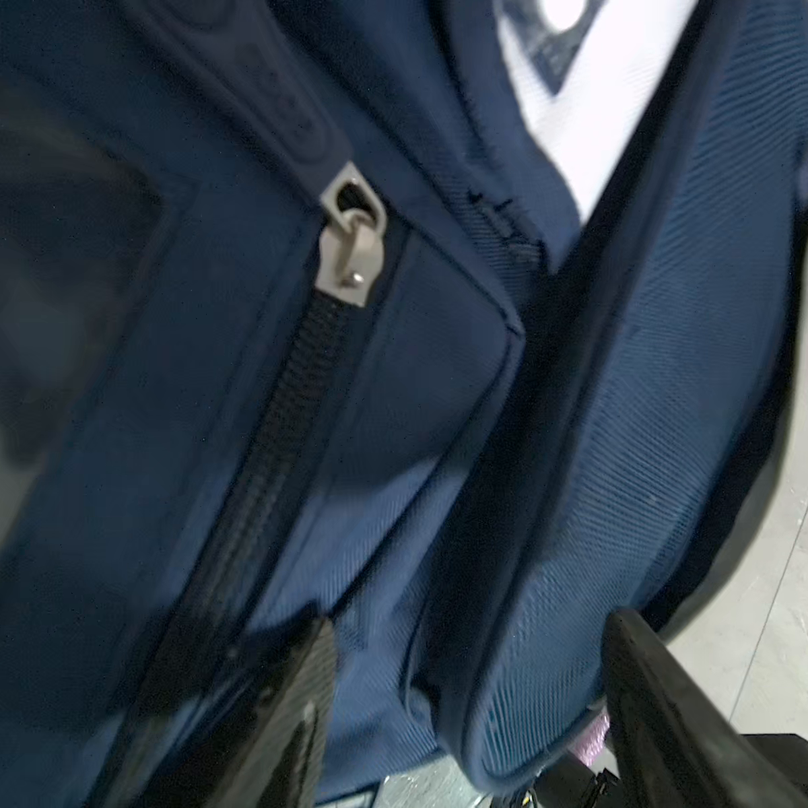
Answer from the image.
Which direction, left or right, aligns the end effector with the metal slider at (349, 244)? Left
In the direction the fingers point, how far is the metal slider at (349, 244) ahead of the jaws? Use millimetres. 10 mm
